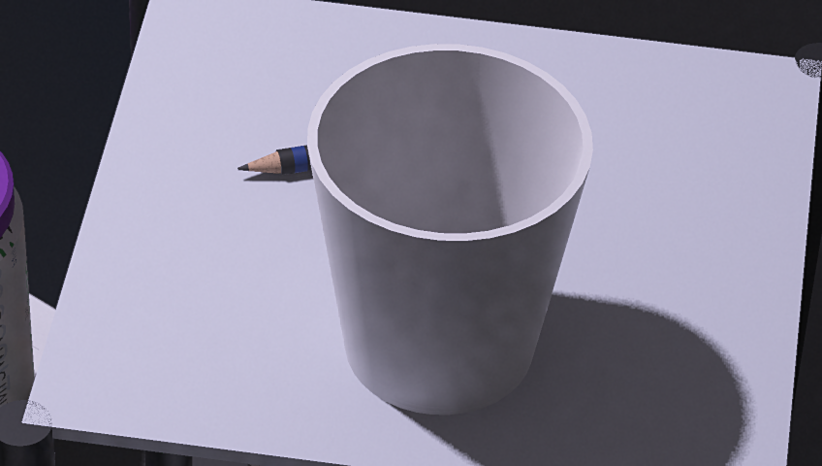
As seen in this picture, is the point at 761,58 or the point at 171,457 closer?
the point at 761,58

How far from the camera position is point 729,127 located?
45.93 inches

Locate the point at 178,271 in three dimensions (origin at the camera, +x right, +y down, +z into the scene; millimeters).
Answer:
(-75, 12, 1110)

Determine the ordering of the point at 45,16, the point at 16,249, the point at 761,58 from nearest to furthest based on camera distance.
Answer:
the point at 761,58 → the point at 16,249 → the point at 45,16

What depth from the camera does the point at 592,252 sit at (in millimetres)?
1122

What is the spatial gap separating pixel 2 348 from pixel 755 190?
0.38 metres

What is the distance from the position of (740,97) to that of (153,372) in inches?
9.29

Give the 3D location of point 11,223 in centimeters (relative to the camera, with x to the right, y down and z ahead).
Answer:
(-16.1, -0.4, 137.4)

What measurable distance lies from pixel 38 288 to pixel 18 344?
49.36 inches

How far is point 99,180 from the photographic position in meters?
1.14

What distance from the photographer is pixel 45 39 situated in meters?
2.86

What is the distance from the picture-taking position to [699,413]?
1.07 meters

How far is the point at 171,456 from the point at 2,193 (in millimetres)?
125

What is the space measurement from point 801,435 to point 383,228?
722 millimetres

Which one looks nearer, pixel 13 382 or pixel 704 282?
pixel 704 282

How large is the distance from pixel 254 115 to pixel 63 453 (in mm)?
342

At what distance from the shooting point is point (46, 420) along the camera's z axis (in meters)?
1.06

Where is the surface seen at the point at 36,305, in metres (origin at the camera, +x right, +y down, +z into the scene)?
(-0.167, 0.032, 1.528)

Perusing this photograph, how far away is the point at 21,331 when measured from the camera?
1408 mm

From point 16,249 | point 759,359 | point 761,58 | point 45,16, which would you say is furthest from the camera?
point 45,16

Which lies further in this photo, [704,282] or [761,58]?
[761,58]

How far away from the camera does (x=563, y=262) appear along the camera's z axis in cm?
111.8

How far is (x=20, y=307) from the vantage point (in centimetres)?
139.9
